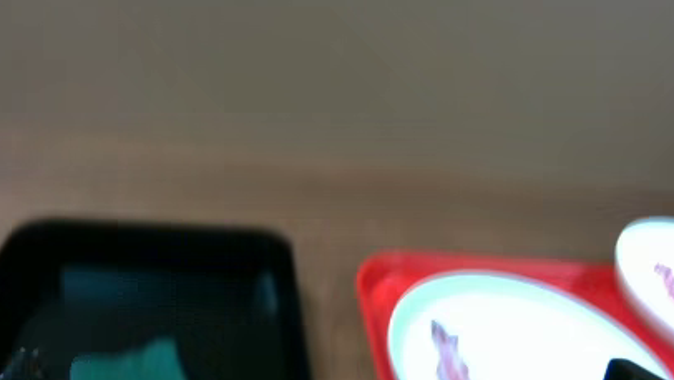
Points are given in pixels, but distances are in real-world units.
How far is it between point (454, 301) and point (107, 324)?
0.798 feet

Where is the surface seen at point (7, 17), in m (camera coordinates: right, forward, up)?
(-0.320, 0.519, 0.168)

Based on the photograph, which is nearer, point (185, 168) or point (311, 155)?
point (185, 168)

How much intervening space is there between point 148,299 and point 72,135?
29.2 centimetres

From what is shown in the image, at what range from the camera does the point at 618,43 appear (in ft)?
2.01

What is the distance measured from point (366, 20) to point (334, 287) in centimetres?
29.6

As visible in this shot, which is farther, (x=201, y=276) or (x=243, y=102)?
(x=243, y=102)

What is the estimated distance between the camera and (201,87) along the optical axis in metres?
0.57

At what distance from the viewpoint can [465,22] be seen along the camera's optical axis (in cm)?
58.0

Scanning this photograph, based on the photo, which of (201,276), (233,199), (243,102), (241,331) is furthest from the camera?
(243,102)

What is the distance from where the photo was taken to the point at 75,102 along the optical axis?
565 mm

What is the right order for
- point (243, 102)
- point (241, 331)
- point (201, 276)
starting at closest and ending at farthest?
point (241, 331) → point (201, 276) → point (243, 102)

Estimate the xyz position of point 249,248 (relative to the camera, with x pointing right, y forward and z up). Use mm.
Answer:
(-63, 387, -42)

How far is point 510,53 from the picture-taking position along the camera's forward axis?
60.3 centimetres

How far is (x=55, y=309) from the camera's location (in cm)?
33.7

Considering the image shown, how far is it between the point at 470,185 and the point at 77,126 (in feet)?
1.45

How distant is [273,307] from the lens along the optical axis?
37.2 centimetres

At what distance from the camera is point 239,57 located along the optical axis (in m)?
0.57

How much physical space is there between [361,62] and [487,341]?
33.0 cm

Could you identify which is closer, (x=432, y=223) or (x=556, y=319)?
(x=556, y=319)

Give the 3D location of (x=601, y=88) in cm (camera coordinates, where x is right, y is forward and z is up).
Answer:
(31.1, 63.6, 11.9)

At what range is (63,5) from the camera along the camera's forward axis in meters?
0.52

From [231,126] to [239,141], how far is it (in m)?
0.02
